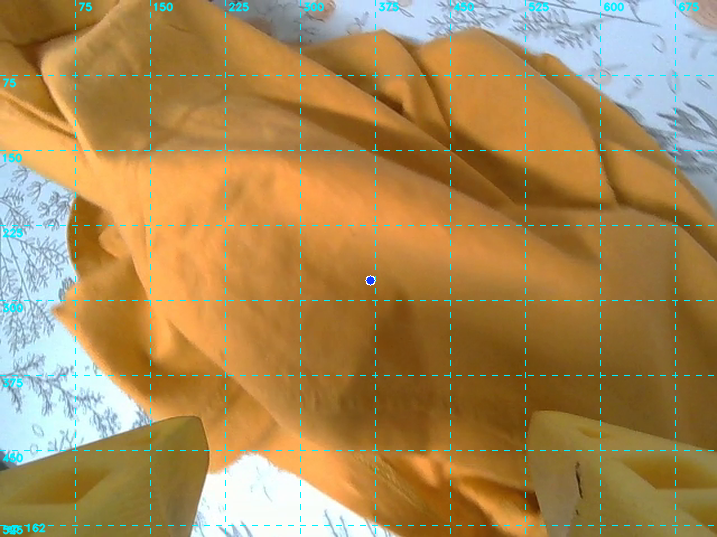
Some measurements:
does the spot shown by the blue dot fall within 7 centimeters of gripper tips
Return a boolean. True
